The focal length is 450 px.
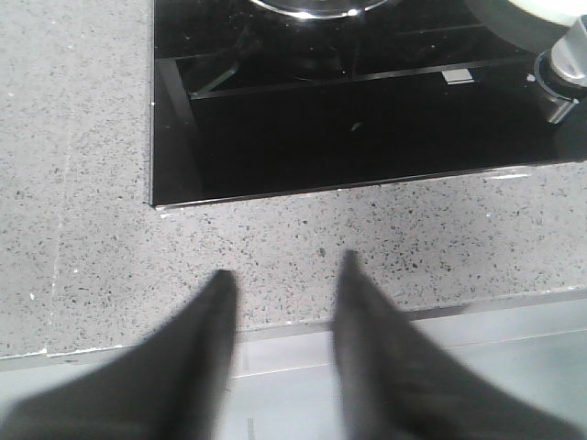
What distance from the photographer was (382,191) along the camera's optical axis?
31.1cm

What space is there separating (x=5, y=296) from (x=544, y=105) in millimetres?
388

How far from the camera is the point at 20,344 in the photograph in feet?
0.890

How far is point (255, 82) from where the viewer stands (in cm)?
34.8

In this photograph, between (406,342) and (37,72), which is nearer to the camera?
(406,342)

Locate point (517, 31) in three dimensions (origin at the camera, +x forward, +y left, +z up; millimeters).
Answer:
(365, -179, 136)

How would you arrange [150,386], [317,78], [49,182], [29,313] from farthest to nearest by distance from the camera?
[317,78]
[49,182]
[29,313]
[150,386]

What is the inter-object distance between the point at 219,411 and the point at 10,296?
0.242m

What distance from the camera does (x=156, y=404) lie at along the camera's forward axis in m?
0.063

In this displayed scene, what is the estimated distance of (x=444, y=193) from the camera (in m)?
0.309

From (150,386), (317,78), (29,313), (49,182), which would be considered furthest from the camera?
(317,78)

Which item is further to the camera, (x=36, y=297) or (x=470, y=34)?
(x=470, y=34)

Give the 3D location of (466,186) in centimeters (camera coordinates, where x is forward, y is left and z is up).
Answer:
(31.1, -11.8, 1.0)

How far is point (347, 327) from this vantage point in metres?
0.106

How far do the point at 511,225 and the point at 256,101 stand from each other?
0.198 meters

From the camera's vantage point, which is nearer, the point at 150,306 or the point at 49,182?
the point at 150,306

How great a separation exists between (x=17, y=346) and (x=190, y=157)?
0.514 feet

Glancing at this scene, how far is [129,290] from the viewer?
11.19 inches

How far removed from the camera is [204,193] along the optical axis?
308mm

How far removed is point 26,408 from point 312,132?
0.924ft

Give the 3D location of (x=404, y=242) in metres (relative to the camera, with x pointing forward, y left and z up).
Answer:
(0.295, -0.072, -0.027)

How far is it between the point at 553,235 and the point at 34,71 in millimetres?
399

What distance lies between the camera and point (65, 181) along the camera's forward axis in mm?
317
